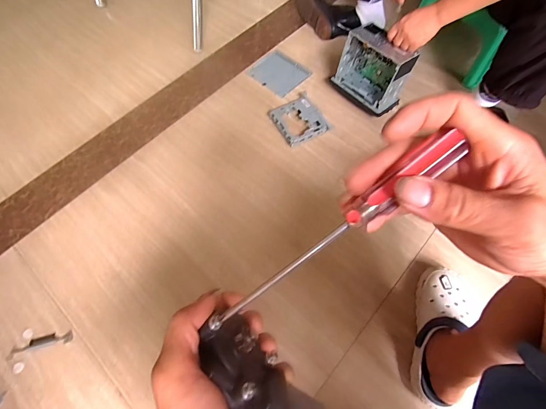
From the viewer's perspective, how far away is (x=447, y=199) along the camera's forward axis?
16.4 centimetres

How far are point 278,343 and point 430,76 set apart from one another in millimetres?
911

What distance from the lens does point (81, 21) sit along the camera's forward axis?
1.14 metres

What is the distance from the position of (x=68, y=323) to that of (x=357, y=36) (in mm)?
1020

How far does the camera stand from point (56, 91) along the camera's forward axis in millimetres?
980

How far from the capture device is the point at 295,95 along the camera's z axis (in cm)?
95.3

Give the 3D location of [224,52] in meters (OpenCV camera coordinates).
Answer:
(-0.170, -0.536, 1.034)

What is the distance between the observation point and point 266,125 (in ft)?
2.96

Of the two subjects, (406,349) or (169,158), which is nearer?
(406,349)

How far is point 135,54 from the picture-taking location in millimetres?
1050

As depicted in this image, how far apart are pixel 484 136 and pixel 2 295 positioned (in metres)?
1.01

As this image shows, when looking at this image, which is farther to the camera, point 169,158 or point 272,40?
point 272,40

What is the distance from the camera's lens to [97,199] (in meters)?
0.83

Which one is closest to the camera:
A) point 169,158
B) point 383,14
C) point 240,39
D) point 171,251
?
point 171,251

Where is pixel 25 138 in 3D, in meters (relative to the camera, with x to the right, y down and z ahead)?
(-0.756, -0.202, 0.910)

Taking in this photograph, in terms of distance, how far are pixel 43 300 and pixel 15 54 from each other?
37.10 inches

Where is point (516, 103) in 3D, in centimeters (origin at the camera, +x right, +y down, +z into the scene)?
(55.9, -23.3, 66.8)

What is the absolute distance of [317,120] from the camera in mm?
880

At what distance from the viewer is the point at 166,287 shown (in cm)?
71.7

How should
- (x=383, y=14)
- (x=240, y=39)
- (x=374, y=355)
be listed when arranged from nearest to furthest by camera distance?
1. (x=374, y=355)
2. (x=383, y=14)
3. (x=240, y=39)

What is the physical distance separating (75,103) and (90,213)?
1.334 feet

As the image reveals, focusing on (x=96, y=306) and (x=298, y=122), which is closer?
(x=96, y=306)

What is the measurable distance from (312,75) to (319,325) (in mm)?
777
